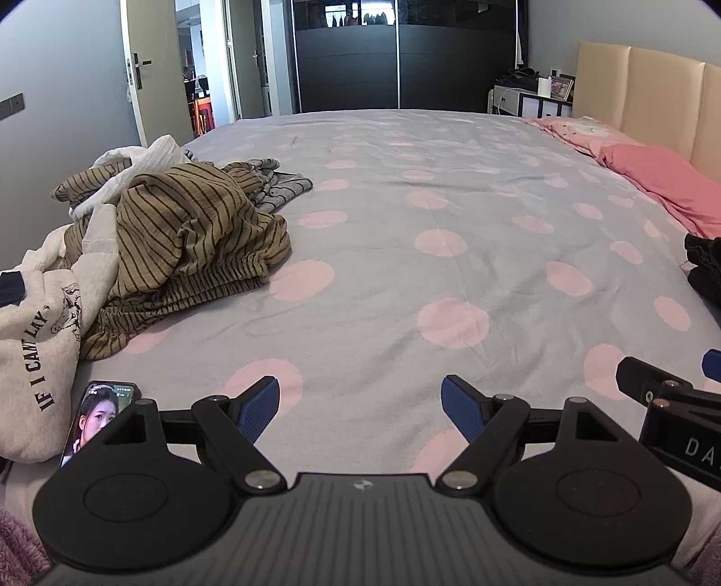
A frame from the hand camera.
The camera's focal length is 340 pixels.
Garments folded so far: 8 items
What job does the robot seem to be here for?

Tidying or folding clothes

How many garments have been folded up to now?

So far, 8 items have been folded.

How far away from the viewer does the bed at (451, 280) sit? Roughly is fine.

About 37 cm.

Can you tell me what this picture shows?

A bedroom with a large bed covered in a pale sheet with pink dots, a pile of striped and cream fabric on the left, pink pillows on the right, and black gripper parts in the foreground.

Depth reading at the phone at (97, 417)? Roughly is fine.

About 22 cm.

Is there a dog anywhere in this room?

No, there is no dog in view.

